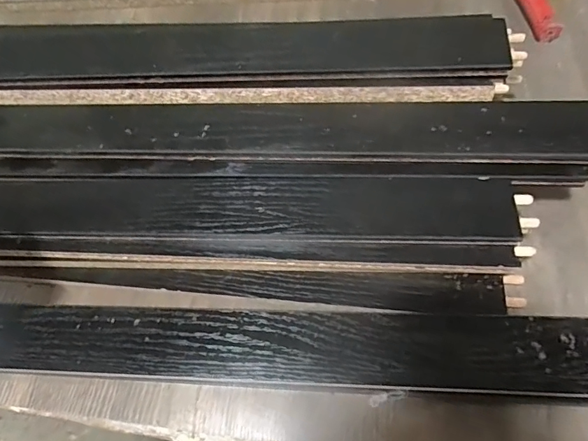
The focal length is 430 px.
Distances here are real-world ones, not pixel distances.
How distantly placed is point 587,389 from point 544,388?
0.028m

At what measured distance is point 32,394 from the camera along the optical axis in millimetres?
360

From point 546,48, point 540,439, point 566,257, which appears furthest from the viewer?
point 546,48

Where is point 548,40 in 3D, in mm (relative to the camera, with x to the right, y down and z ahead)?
(280, -199, 492)

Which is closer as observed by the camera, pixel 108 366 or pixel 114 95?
pixel 108 366

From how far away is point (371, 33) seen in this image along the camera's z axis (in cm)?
39.5

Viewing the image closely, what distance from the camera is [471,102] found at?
1.234 ft

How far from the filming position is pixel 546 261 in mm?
386

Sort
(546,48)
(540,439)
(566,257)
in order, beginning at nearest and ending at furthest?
(540,439), (566,257), (546,48)

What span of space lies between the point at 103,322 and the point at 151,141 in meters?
0.164

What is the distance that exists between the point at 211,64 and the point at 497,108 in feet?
0.831

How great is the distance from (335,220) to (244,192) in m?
0.080

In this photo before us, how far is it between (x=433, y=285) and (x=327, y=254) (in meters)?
0.092

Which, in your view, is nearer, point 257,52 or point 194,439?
point 194,439

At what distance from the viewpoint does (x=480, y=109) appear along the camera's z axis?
1.217 ft

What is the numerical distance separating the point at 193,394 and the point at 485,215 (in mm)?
278

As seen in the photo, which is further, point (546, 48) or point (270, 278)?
point (546, 48)

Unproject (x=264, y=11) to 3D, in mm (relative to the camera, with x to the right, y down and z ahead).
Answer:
(-39, -268, 548)

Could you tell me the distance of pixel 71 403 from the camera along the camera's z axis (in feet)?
1.172

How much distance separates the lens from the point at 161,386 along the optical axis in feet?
1.175

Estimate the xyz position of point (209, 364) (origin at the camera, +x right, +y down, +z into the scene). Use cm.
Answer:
(-6.7, 11.3, 33.3)

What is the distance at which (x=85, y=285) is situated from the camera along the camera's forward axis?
40.3 centimetres

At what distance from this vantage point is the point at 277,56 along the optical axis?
15.65 inches
